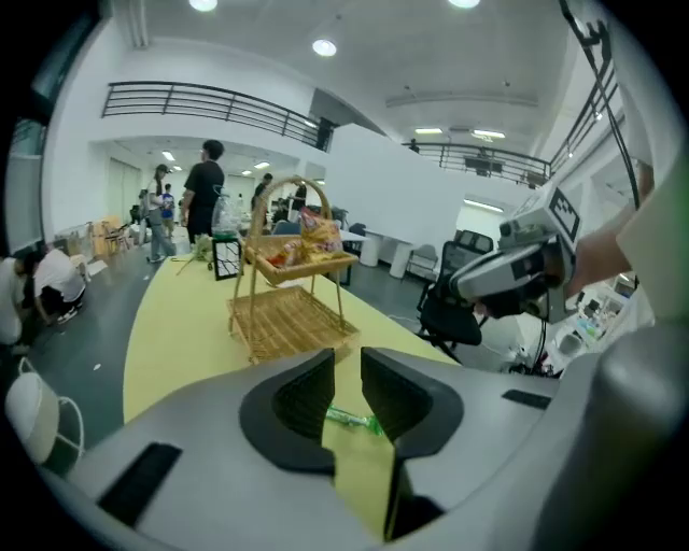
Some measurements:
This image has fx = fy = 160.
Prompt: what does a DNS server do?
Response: translates domain names to IP addresses

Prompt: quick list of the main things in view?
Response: table, basket, snack packets, chairs, people, railings, ceiling lights, gripper

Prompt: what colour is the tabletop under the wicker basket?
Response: pale yellow

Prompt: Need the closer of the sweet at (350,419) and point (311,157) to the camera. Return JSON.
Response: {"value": "sweet at (350,419)"}

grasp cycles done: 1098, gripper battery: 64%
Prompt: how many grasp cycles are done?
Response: 1098 cycles

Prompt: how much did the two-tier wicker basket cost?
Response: Can't tell the basket's price from a photo.

